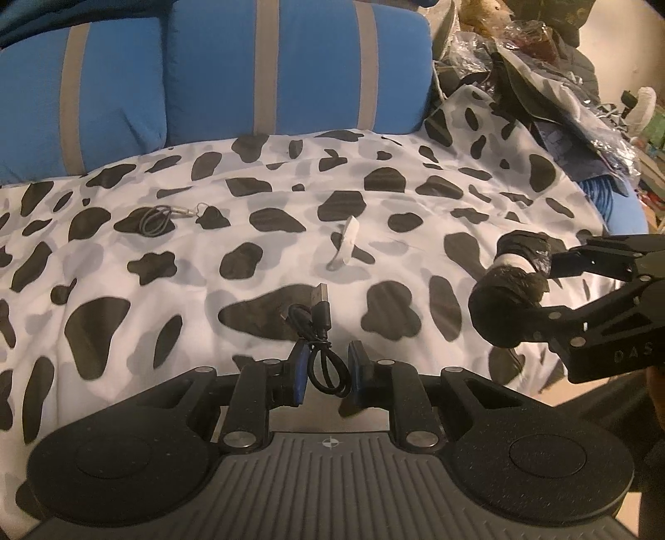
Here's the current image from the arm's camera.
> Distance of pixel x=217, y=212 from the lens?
39.9 cm.
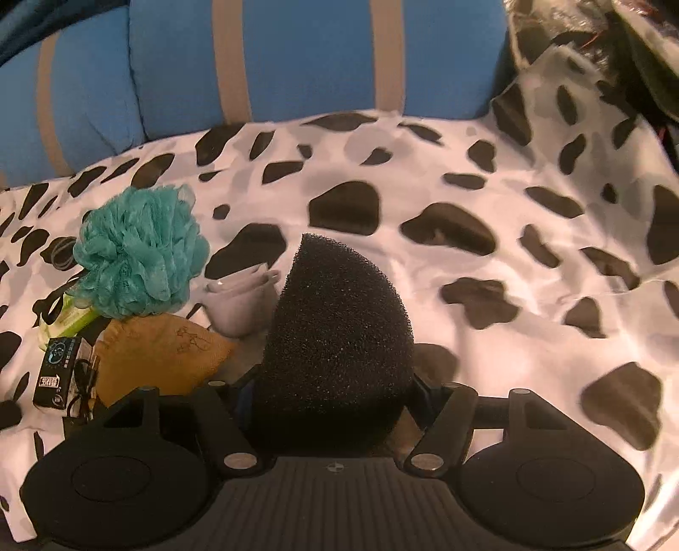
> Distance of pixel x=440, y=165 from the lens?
30.6 cm.
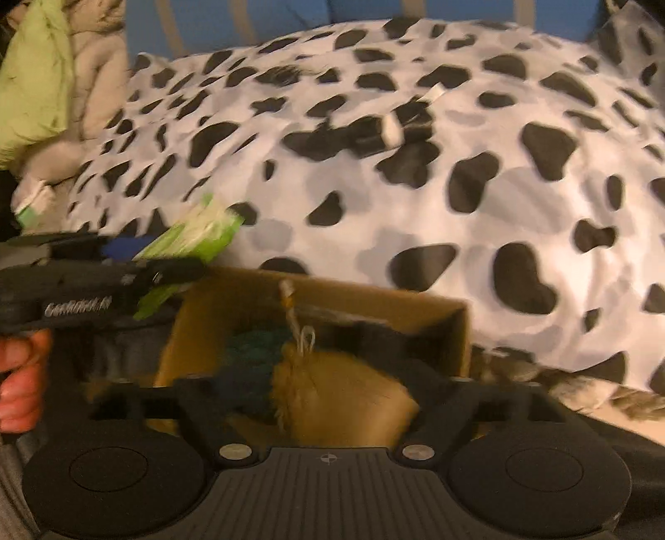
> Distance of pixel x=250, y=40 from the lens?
56.7 cm.
